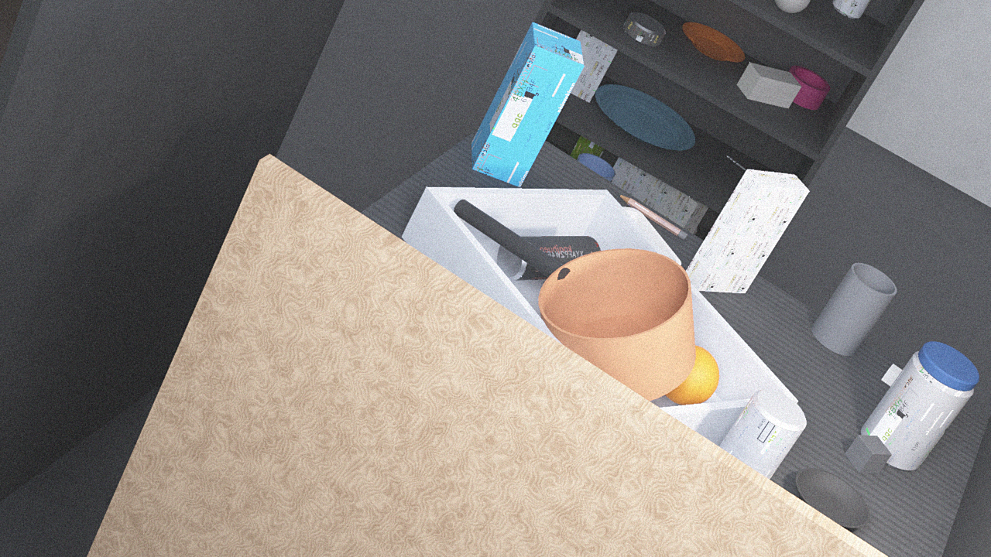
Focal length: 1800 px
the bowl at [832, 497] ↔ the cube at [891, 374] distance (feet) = 1.1
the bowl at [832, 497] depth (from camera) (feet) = 6.8
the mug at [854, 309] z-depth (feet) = 7.7
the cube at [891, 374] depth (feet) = 7.8
